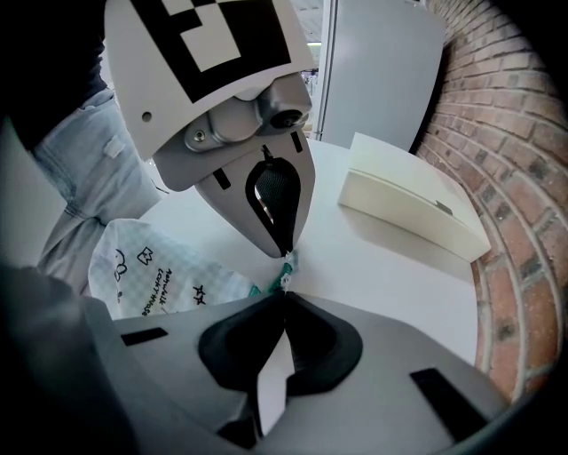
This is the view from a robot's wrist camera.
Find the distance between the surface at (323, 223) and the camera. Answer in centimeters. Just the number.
17.8

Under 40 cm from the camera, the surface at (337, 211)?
Yep.

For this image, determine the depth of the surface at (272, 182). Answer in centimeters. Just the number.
12.6

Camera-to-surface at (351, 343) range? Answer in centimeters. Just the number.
3.3

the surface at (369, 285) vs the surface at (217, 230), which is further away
surface at (217, 230)

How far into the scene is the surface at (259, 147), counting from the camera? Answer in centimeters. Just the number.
9.6

